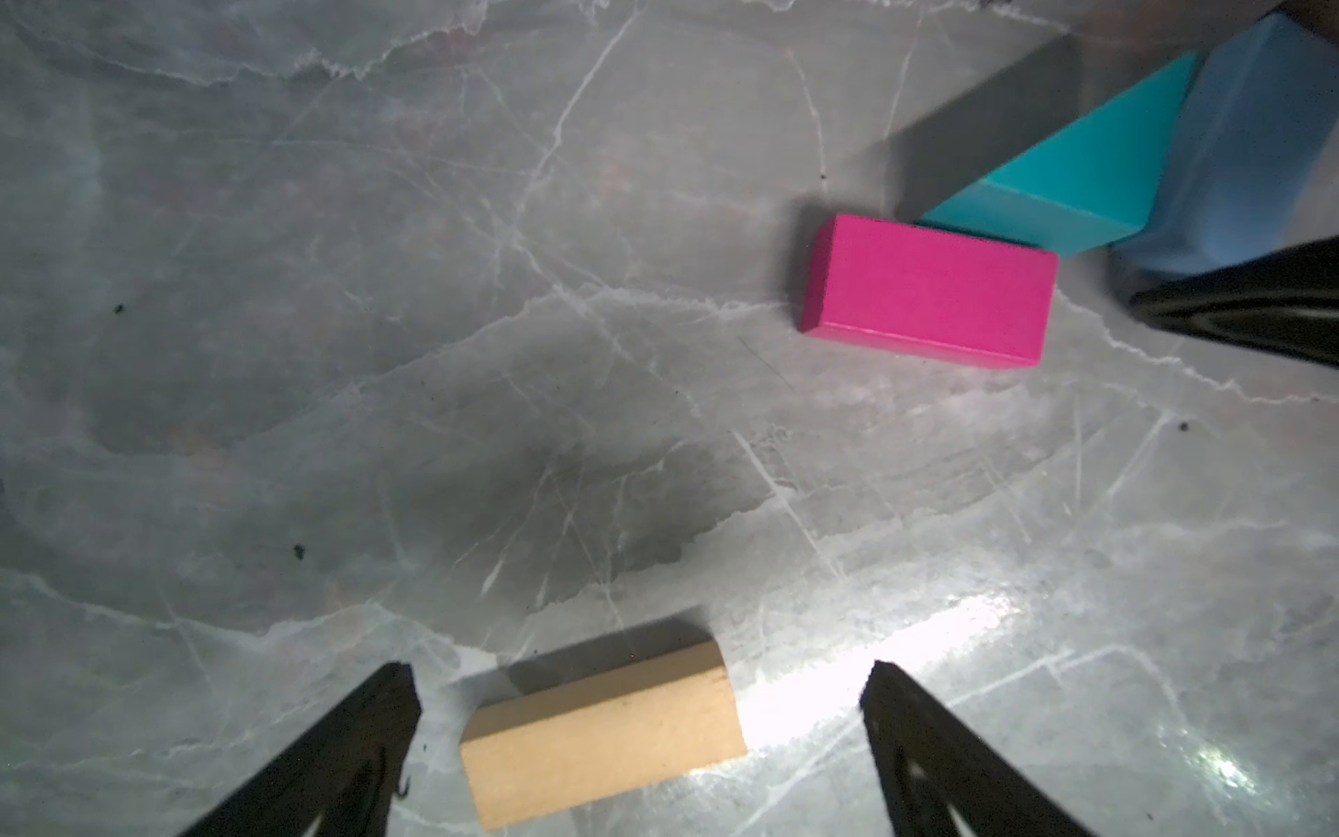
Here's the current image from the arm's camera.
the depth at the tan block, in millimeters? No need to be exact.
Somewhere near 128 mm.
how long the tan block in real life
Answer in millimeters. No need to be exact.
Probably 76 mm.
